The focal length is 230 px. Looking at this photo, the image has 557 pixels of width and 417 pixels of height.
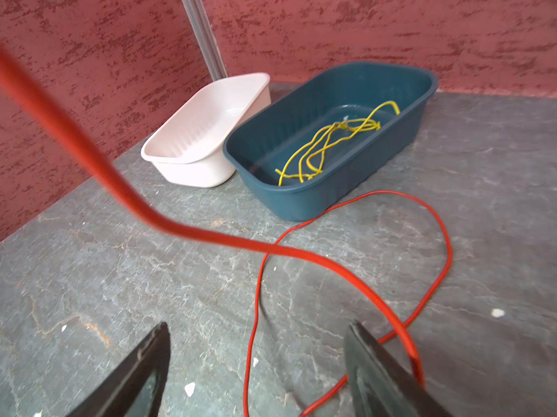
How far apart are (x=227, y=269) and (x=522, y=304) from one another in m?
0.240

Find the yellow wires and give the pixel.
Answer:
(340,136)

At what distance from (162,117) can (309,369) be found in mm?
671

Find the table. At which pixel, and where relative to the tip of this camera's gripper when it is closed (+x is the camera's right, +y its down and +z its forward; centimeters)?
[68,270], offset (-30.1, 3.9, 22.3)

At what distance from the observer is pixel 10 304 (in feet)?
0.984

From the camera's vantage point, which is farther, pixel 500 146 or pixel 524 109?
pixel 524 109

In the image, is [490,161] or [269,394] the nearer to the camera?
[269,394]

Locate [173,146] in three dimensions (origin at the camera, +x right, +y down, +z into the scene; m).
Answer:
(-0.197, -0.109, 0.416)

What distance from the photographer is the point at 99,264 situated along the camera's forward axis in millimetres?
310

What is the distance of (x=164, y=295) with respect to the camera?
10.08 inches

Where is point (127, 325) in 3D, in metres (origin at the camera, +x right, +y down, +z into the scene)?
(-0.166, 0.119, 0.242)

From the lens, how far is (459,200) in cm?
25.2

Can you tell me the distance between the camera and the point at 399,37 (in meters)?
0.381

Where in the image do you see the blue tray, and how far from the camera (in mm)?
[303,206], 243 mm

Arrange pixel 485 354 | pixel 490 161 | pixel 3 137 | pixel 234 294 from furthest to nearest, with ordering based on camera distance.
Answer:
pixel 3 137
pixel 490 161
pixel 234 294
pixel 485 354

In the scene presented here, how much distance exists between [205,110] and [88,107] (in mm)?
290

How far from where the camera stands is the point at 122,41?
50.2 cm

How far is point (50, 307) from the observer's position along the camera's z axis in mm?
281

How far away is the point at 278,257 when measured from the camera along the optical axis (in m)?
0.255

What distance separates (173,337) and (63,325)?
0.160 meters
